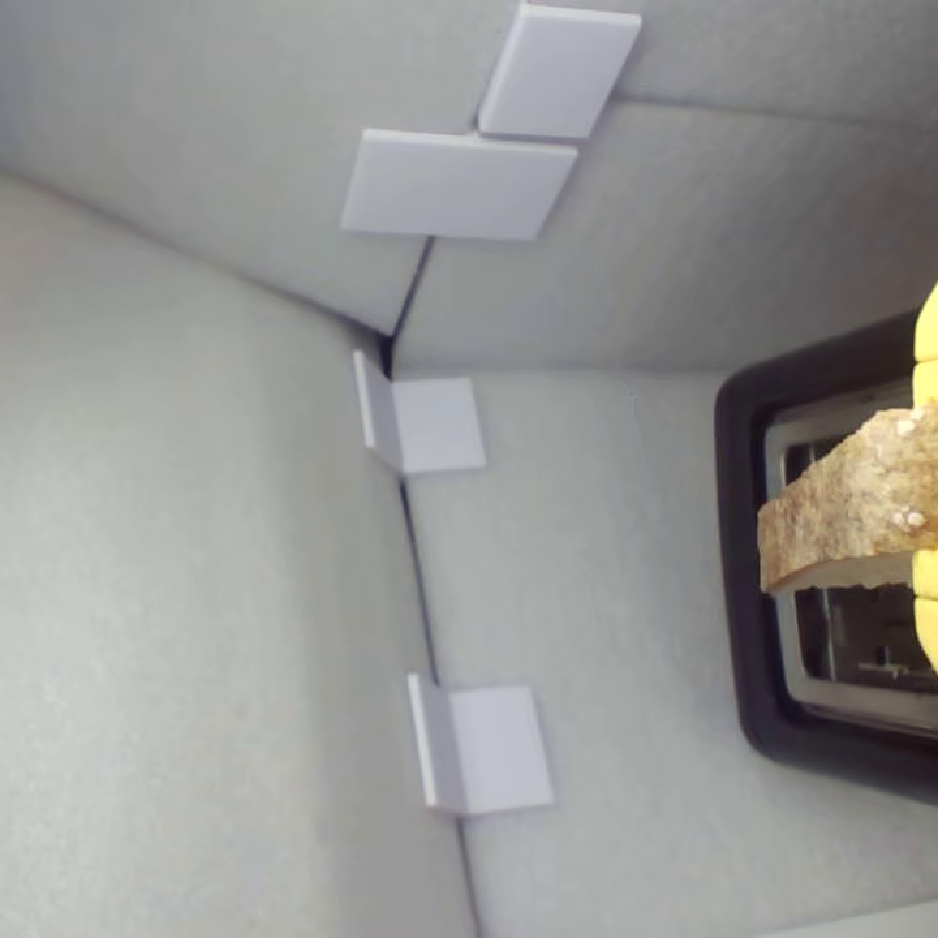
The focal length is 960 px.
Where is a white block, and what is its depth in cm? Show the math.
Position in the image: (452, 186)
Endpoints: (352, 179), (559, 192)
Size in pixels = √((559 − 352)² + (192 − 179)²) = 207 px
Physical size ≈ 12.5 cm
Depth = focal length × physical size / size in pixels = 960 × 12.5 / 207 = 58.0 cm
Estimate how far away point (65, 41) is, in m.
0.45
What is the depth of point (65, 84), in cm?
47.0
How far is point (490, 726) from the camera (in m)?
0.60
